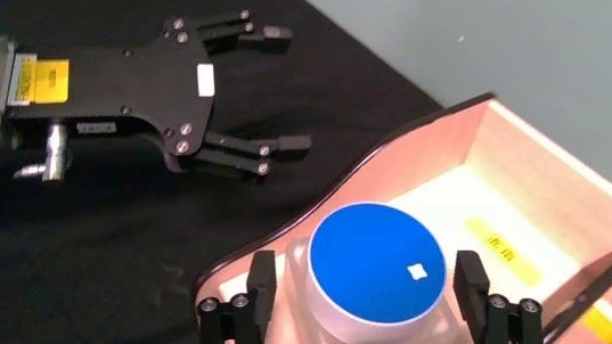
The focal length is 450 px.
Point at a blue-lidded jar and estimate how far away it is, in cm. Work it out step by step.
Pixel: (376, 264)
Edges: (306, 274), (446, 274)
Span in pixels = 446 - 306 = 140 px
True span ~ 4.7 cm
Distance = focal length * true span / span in pixels = 450 * 4.7 / 140 = 15.1 cm
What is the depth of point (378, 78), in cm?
52.5
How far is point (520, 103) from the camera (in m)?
0.422
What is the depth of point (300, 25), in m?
0.593
